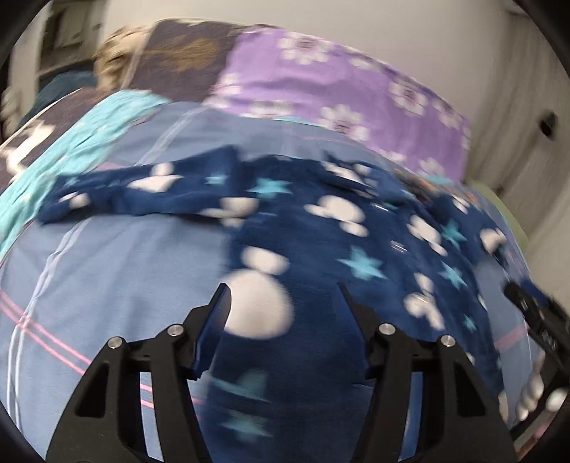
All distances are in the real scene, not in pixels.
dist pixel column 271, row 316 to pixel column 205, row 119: 22.7 in
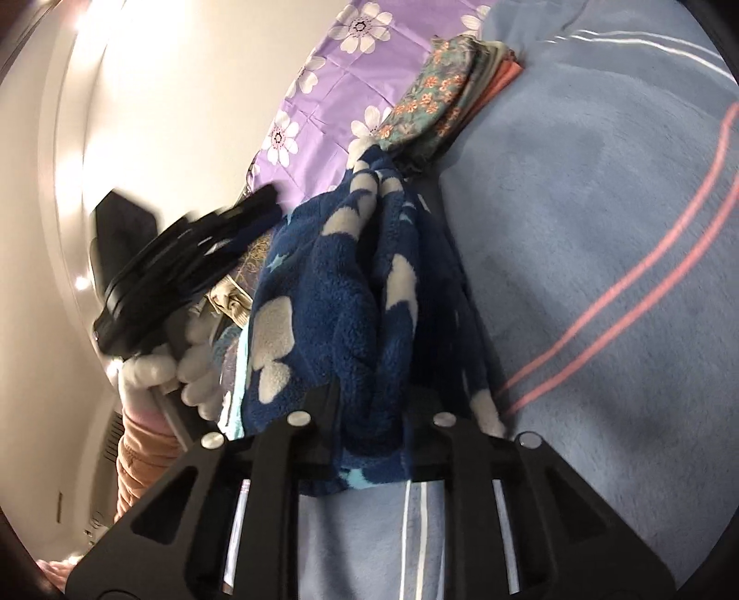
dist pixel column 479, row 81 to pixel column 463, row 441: 12.4 in
